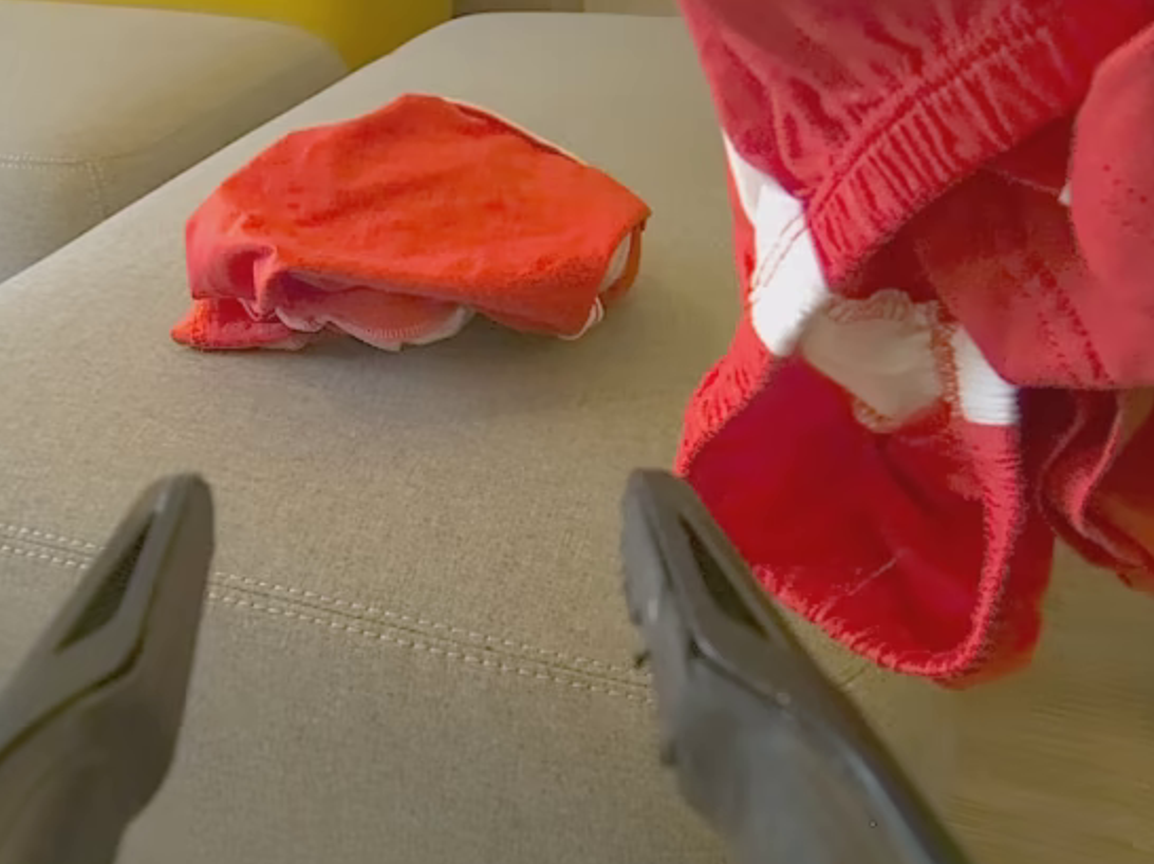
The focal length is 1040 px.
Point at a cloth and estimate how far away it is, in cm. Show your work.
Location: (415, 218)
Edge pixels: (189, 222), (645, 222)
Apparent span = 645 − 189 = 456 px
True span ≈ 20.2 cm
Depth = focal length × true span ÷ apparent span = 1040 × 20.2 ÷ 456 = 46.1 cm
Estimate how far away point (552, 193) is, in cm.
47.5
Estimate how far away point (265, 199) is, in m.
0.442
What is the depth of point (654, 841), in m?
0.373
